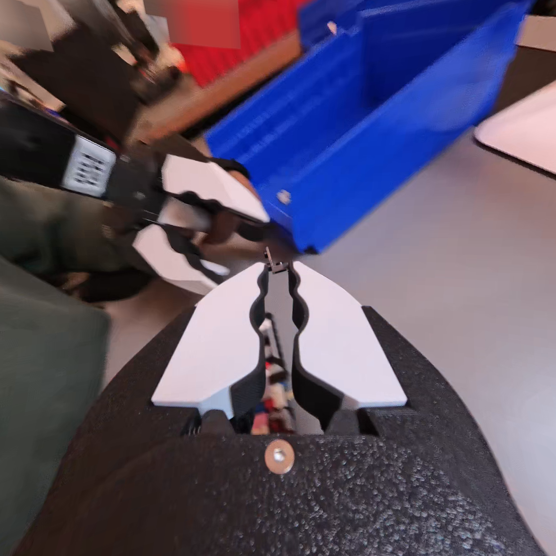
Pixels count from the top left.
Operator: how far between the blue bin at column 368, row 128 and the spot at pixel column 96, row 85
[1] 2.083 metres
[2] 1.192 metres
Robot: 2
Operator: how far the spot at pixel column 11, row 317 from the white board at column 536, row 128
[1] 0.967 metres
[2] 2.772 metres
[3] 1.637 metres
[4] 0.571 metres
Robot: 4
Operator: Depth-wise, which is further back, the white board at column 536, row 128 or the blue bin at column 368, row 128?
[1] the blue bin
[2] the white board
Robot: 2
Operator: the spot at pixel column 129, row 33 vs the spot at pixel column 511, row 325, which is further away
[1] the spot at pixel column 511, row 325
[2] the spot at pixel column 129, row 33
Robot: 2
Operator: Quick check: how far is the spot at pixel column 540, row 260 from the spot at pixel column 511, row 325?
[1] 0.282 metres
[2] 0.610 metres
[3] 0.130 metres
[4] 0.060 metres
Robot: 4
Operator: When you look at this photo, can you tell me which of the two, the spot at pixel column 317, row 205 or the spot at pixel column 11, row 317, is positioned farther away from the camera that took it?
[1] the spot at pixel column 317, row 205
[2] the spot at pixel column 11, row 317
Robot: 2
